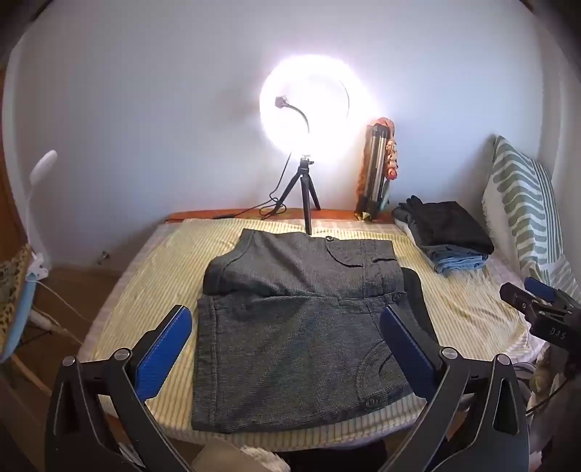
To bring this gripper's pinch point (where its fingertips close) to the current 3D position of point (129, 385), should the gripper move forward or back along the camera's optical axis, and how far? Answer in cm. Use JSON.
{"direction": "back", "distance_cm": 8.4}

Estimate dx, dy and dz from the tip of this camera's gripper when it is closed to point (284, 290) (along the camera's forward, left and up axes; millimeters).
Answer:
(243, 3, -49)

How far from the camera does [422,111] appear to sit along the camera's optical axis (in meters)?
0.523

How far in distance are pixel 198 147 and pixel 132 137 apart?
26.3 centimetres

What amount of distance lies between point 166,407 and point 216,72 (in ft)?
2.486

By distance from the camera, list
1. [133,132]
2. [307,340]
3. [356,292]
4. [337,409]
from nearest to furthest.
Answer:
1. [337,409]
2. [307,340]
3. [356,292]
4. [133,132]

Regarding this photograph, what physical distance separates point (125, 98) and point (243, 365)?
83.0cm

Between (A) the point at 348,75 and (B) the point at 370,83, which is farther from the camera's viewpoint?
(B) the point at 370,83

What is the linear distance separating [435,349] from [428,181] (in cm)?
79.1

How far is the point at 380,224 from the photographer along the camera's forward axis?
64.8cm

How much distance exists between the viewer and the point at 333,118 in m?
0.526

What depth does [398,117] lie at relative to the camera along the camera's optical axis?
1.784ft

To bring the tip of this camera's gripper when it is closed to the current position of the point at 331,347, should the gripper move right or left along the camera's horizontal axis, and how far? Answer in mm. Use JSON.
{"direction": "right", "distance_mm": 68}

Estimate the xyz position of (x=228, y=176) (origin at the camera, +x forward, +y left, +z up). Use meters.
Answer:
(0.668, 0.183, 0.203)

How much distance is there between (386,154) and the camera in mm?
564

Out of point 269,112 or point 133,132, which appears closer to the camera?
point 269,112

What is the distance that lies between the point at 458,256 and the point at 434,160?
0.371 meters

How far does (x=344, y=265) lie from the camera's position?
46.5 centimetres

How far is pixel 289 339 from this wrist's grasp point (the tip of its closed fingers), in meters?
0.208

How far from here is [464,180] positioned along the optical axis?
2.131ft

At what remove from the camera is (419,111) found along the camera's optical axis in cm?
52.4

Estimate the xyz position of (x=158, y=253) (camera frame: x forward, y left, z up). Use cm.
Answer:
(51.0, 33.2, -3.3)

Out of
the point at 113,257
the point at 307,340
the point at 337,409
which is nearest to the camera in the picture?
the point at 337,409

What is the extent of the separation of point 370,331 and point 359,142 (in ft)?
1.731

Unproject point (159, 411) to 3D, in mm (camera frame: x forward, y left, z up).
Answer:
(200, 174, -234)

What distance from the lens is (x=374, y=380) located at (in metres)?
0.245
